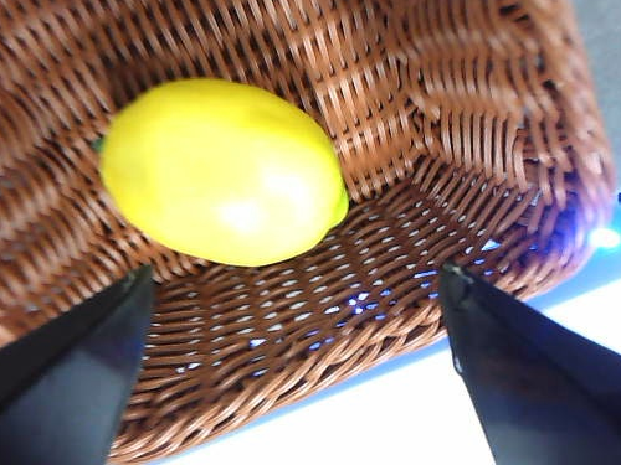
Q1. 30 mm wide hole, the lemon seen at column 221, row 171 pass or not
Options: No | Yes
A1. No

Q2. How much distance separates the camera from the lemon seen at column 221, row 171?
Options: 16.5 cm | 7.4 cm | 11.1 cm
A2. 16.5 cm

